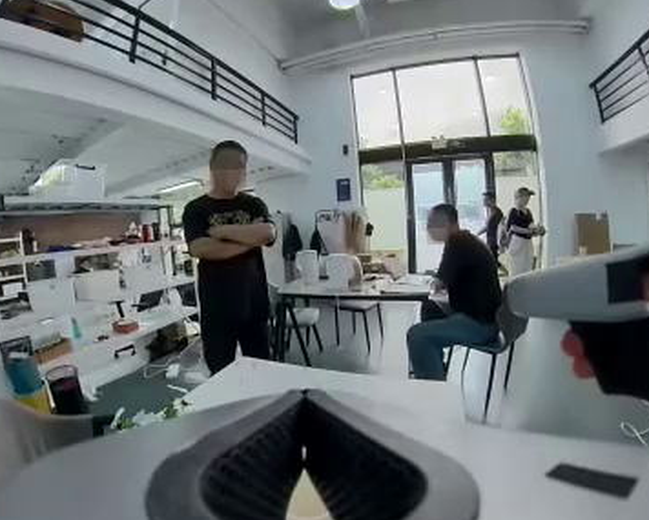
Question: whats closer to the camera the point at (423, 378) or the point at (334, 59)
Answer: the point at (423, 378)

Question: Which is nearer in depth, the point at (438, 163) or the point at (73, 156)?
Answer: the point at (73, 156)

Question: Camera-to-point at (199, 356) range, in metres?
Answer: about 2.5 meters

